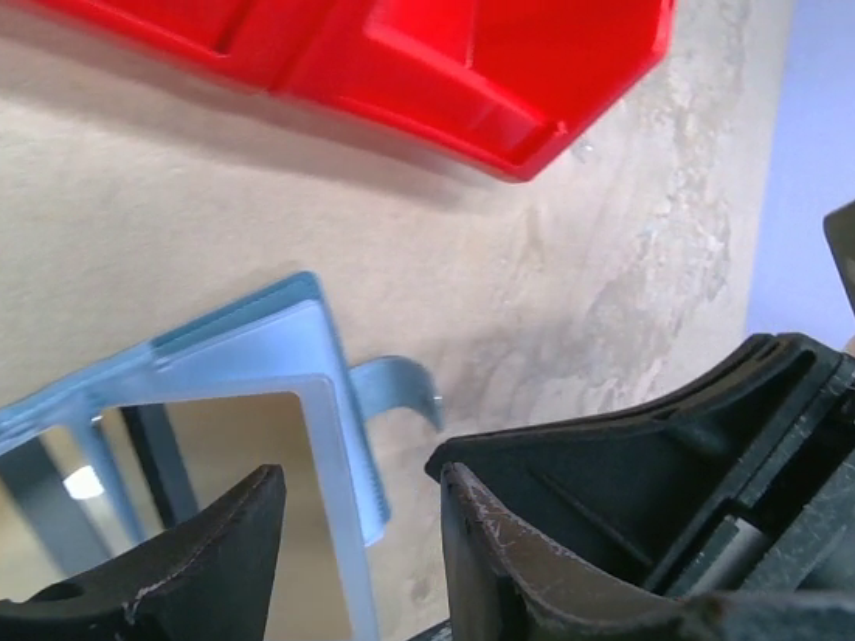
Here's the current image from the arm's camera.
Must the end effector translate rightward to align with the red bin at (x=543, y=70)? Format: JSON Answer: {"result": true}
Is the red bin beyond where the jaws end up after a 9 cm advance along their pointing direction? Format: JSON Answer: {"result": true}
